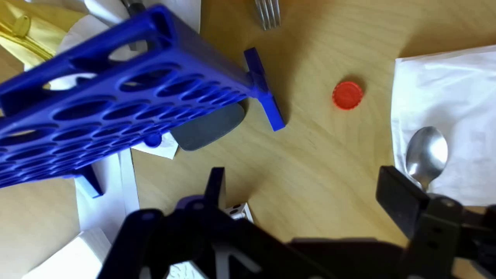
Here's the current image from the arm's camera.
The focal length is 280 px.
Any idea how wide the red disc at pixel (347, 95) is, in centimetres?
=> 3.2 centimetres
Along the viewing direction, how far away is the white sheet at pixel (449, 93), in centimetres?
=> 29.5 centimetres
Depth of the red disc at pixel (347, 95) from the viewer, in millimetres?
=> 320 millimetres
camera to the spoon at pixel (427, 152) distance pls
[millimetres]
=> 295 millimetres
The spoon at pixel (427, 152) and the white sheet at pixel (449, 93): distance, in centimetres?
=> 6.6 centimetres
